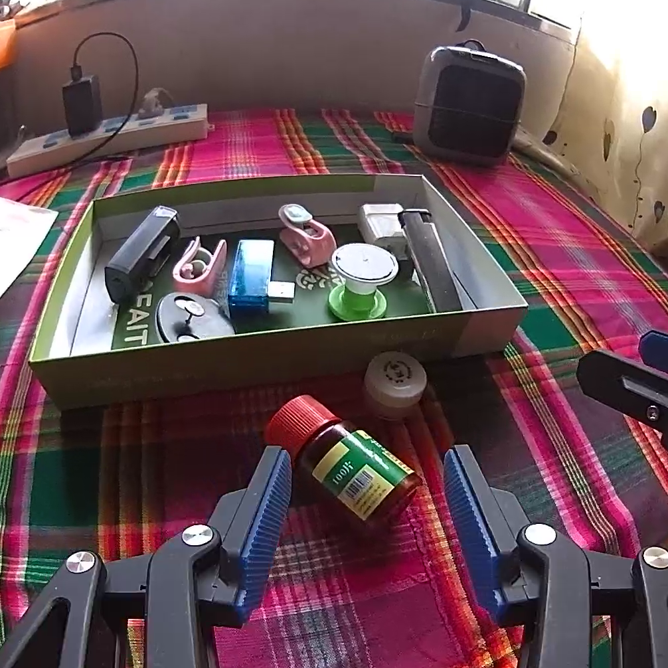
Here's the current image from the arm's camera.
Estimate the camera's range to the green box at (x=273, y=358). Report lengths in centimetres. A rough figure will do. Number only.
17
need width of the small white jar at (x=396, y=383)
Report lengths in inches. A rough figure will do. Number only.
1
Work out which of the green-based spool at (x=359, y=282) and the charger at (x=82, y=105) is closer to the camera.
green-based spool
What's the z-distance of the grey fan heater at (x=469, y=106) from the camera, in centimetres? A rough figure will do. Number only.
37
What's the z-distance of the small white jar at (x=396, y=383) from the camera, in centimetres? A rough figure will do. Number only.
18
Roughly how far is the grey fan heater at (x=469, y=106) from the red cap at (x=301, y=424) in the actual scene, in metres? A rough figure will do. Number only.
0.39
